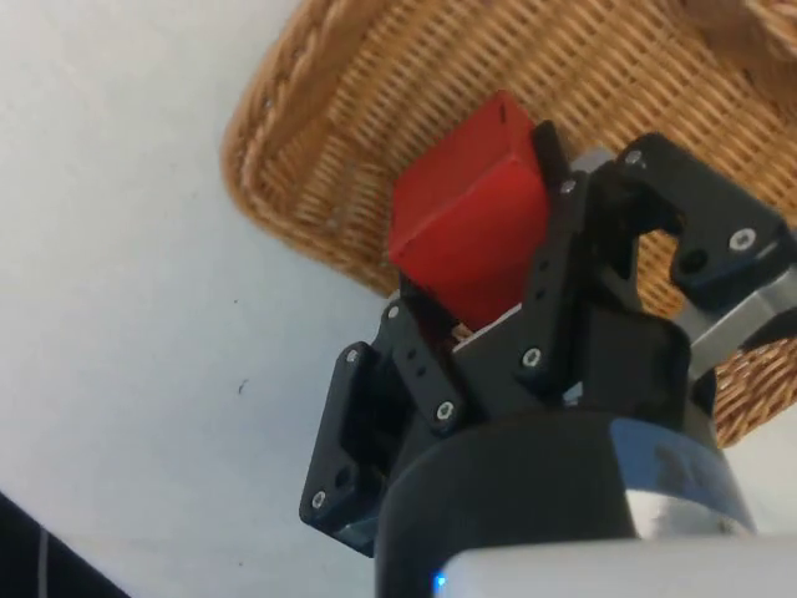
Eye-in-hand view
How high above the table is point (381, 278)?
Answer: It's 0.065 metres up.
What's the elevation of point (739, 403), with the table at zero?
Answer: Its height is 0.052 metres.
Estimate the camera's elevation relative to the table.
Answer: The camera is at 0.323 metres.
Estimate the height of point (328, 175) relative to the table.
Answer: It's 0.031 metres up.
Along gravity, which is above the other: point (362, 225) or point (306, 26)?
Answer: Point (306, 26) is higher.
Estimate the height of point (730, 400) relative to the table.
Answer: It's 0.048 metres up.
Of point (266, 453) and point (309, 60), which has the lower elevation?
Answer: Point (266, 453) is lower.
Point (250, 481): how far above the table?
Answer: Its height is 0.000 metres.
